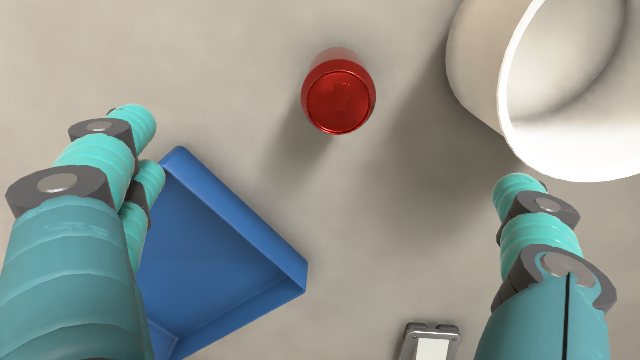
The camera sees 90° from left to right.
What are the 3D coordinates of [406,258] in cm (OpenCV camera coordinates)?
(13.8, 12.5, 51.2)

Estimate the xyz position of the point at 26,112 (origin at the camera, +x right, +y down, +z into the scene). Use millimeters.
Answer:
(-378, -87, 414)

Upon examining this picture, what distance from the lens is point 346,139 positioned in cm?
41.6

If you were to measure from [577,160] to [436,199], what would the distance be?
0.18 metres

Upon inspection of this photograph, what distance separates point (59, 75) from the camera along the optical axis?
389 millimetres

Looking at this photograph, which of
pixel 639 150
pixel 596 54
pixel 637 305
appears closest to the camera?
pixel 639 150

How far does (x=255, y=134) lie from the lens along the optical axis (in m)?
0.42

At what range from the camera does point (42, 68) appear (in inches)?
15.17

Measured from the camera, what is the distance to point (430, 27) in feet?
1.14

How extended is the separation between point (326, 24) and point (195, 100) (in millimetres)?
182

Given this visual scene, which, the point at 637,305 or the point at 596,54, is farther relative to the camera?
the point at 637,305

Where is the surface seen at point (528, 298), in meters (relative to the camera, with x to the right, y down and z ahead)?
(0.045, 0.025, 0.069)

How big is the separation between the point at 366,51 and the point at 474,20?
112mm

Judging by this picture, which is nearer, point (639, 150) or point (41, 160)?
point (639, 150)

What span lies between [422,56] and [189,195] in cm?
35.8

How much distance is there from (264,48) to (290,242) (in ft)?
0.93

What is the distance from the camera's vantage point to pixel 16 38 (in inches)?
14.55

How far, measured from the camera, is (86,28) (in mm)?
361

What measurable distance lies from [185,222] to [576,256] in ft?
1.61

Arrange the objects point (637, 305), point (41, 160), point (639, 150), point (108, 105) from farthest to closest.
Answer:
1. point (637, 305)
2. point (41, 160)
3. point (108, 105)
4. point (639, 150)

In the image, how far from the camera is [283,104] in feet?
1.30

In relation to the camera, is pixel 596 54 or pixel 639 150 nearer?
pixel 639 150

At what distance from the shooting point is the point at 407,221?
0.48 metres
